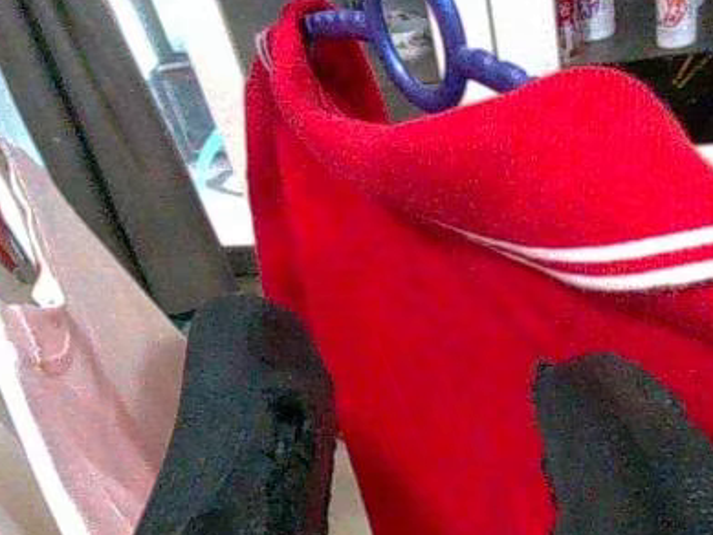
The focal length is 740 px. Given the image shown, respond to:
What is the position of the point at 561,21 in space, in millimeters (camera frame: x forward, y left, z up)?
(772, -213, 255)

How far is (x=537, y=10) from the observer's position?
2.483 feet

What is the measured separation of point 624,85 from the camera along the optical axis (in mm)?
114

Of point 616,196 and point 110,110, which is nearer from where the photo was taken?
point 616,196

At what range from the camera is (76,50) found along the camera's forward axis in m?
1.182

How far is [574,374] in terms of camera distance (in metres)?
0.091

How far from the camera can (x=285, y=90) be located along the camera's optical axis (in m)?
0.214

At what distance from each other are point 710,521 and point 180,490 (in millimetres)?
47

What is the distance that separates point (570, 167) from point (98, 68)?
1206 millimetres

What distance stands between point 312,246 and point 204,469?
0.578 feet

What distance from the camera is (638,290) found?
0.352 ft

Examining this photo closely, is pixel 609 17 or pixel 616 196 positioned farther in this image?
pixel 609 17

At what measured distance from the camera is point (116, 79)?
3.950 ft

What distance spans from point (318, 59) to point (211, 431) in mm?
183

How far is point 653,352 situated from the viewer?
107 millimetres

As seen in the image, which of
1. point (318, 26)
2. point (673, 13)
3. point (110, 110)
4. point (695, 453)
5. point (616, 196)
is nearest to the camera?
point (695, 453)

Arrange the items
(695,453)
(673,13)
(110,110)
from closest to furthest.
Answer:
(695,453), (673,13), (110,110)

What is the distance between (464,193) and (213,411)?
0.237 ft

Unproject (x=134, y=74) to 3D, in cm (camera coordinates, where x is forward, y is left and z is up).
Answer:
(121.4, 35.5, 30.9)

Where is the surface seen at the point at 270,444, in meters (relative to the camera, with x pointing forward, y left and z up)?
(0.068, 0.008, -0.016)

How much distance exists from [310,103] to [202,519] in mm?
158

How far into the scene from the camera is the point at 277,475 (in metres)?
0.066
